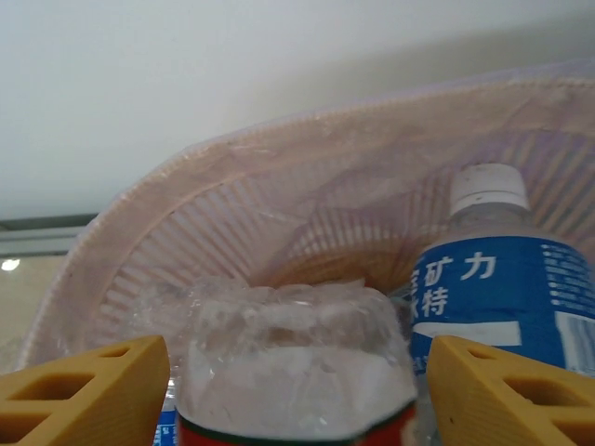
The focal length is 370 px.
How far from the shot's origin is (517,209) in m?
0.157

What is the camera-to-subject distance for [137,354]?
7.9 centimetres

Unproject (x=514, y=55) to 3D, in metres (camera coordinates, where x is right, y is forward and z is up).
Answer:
(0.189, 0.313, 0.143)

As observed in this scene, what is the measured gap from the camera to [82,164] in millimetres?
508

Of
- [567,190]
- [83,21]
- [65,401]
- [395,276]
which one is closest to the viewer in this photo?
[65,401]

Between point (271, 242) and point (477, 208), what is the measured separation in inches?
4.27

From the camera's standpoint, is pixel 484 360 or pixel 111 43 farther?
pixel 111 43

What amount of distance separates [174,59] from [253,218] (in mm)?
235

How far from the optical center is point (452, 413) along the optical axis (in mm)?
81

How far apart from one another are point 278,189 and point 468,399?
11.8 cm

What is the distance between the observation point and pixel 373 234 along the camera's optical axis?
0.214 metres

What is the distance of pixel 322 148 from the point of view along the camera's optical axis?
15.0 cm

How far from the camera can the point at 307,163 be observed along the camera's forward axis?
0.157 metres

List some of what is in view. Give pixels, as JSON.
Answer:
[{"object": "red label band", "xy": [383, 433]}]

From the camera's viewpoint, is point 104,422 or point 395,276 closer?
point 104,422

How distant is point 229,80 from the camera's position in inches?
14.22

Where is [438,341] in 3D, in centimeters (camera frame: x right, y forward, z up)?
(3.5, 8.8, -2.9)
